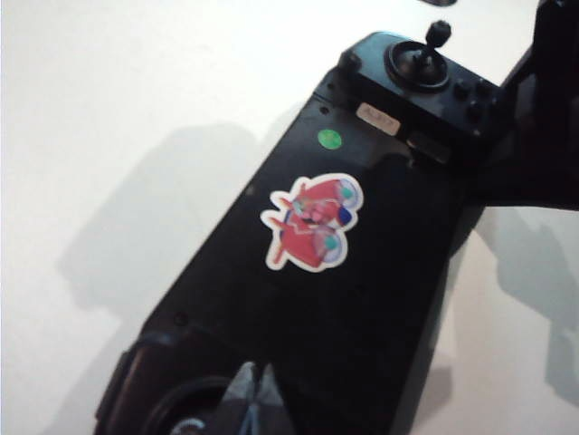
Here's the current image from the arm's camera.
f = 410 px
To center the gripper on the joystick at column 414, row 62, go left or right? right
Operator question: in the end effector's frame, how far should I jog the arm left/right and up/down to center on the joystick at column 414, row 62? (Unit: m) 0.061m right; 0.050m up
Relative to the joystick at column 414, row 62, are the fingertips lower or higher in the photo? lower
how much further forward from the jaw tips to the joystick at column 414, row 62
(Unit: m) around 0.133m
